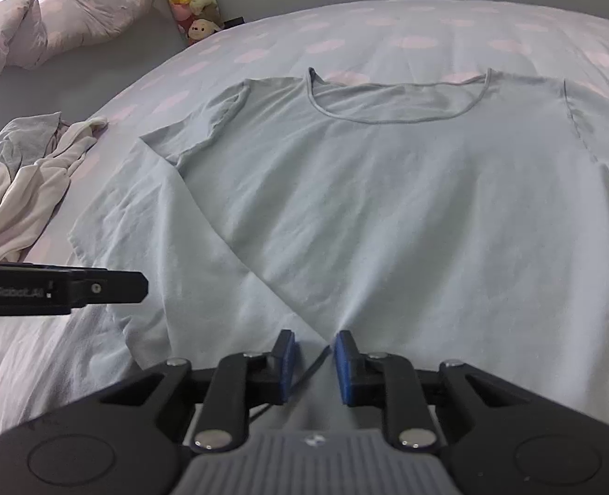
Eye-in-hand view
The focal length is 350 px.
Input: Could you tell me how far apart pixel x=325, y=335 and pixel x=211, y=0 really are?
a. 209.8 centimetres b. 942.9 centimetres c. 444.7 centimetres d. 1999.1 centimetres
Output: a
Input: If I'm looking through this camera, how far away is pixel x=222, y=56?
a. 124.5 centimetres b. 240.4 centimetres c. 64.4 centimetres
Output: c
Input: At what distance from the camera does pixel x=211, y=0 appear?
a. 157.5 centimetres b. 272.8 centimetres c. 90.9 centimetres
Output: a
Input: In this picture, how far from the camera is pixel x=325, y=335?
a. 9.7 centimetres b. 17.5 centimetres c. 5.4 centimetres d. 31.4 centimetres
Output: b
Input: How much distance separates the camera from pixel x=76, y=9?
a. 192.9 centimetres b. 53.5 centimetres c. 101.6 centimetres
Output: c
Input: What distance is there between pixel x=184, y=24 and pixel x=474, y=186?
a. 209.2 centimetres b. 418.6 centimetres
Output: a
